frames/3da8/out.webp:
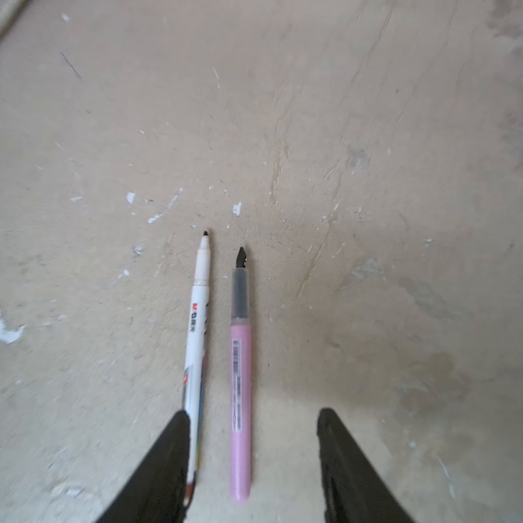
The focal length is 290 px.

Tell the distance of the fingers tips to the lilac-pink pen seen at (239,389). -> approx. 62 mm
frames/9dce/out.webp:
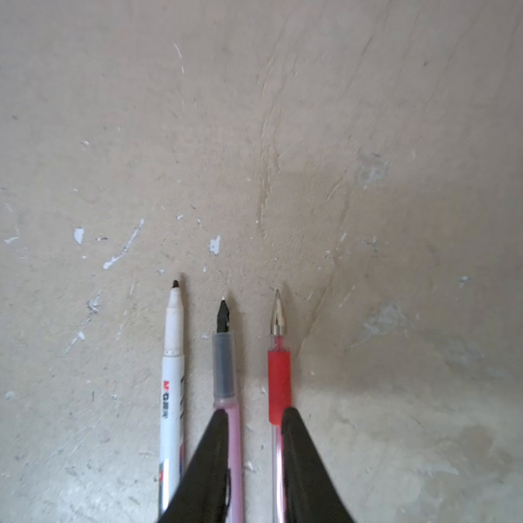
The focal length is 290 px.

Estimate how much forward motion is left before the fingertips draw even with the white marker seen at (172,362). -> approx. 38 mm
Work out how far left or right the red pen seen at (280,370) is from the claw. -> 12 mm right
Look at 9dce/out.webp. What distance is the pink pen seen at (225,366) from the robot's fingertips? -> approx. 38 mm
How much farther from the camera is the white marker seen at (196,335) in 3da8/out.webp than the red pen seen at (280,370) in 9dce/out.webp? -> 30 mm
